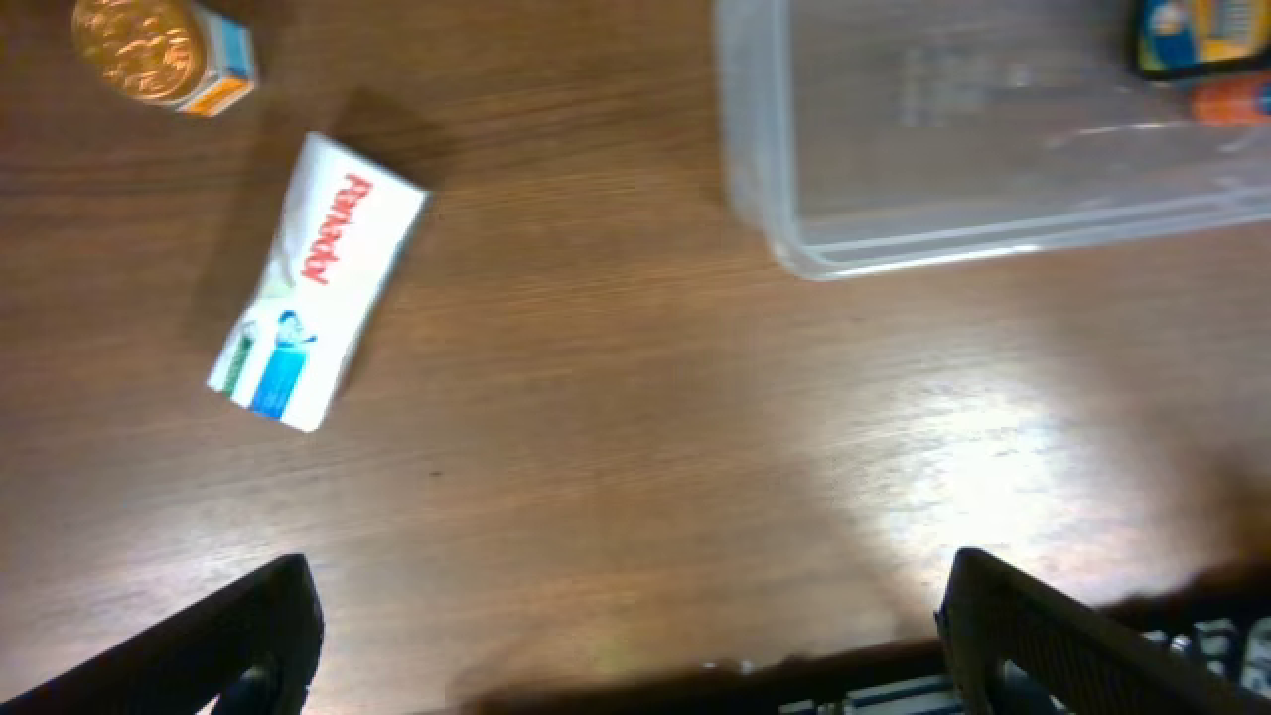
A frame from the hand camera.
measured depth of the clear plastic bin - 0.312 metres
